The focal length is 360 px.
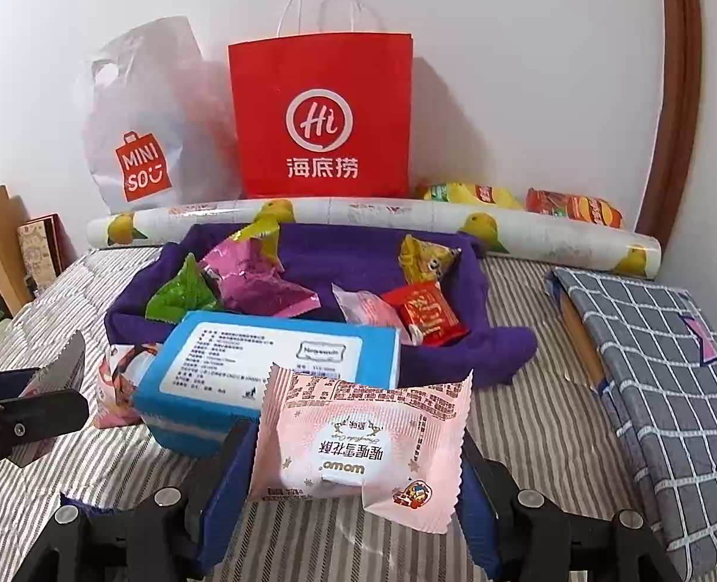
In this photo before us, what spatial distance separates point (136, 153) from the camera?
1.397 feet

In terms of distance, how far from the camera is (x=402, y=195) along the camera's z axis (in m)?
0.472

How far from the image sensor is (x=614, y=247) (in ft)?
1.329

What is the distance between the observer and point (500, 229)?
41.5 cm

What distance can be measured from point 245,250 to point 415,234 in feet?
0.663

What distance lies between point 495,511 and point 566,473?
0.616 ft

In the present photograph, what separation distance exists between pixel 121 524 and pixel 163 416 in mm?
142

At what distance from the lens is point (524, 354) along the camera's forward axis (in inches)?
9.62

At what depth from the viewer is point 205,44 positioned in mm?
453

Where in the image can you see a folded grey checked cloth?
(679, 387)

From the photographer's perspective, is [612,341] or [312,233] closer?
[612,341]

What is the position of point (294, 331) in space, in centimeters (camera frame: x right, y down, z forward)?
(-4.1, 2.6, 22.8)

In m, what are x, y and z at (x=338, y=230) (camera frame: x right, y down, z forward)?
(-0.023, -0.072, 0.427)

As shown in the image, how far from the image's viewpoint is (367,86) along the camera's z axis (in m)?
0.390

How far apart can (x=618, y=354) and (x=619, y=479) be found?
0.101 meters

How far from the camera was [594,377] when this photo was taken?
267 mm

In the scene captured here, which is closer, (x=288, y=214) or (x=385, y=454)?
(x=385, y=454)

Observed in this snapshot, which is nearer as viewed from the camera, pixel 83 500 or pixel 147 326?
pixel 83 500

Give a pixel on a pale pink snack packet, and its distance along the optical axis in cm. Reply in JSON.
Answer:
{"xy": [360, 440], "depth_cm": 9.8}
